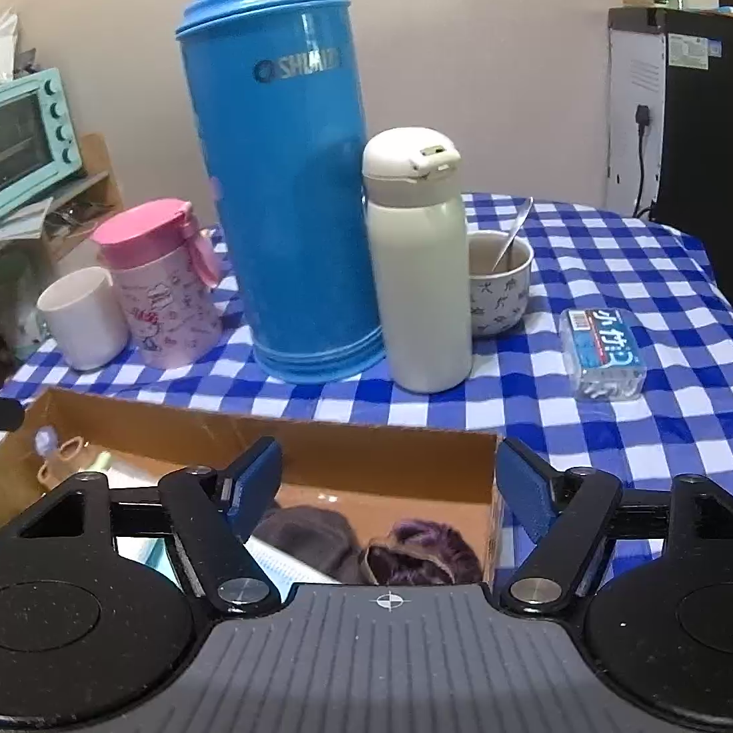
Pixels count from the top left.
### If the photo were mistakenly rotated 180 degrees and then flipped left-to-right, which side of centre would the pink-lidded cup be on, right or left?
left

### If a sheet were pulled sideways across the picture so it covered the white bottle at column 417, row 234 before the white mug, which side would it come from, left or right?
right

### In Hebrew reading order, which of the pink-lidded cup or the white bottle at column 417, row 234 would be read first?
the white bottle

